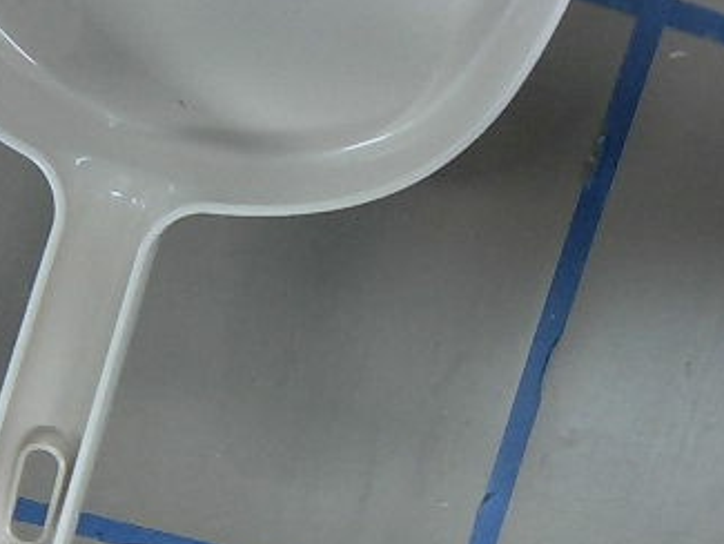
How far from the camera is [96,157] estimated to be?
0.318 metres

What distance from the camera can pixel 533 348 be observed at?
0.383 metres

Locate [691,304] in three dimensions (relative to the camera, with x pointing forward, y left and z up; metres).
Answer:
(0.380, -0.121, -0.012)

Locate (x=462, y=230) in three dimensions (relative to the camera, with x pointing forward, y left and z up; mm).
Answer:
(376, -36, 15)

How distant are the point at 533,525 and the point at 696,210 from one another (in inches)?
5.24

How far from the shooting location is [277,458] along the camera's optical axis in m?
0.392

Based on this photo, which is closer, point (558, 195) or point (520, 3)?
point (520, 3)

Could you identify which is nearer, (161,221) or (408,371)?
(161,221)

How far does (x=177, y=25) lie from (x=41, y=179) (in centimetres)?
7.3

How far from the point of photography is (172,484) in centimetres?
39.4

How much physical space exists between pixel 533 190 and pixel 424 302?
0.056 metres

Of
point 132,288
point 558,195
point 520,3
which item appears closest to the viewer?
point 132,288

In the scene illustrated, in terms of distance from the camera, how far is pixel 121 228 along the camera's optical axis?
31.2 centimetres

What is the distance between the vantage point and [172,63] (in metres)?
0.364

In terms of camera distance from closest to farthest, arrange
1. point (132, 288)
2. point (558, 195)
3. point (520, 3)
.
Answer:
point (132, 288) → point (520, 3) → point (558, 195)

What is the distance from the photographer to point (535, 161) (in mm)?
372

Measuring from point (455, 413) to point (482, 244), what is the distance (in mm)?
65

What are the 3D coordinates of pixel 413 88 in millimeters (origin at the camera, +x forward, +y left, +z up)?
(363, -18, 63)

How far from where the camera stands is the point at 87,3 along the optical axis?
0.361 m

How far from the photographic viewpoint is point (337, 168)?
370 millimetres

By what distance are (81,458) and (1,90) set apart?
127mm

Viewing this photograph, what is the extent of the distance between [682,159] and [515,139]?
60 millimetres

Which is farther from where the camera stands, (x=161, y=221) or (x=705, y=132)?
(x=705, y=132)
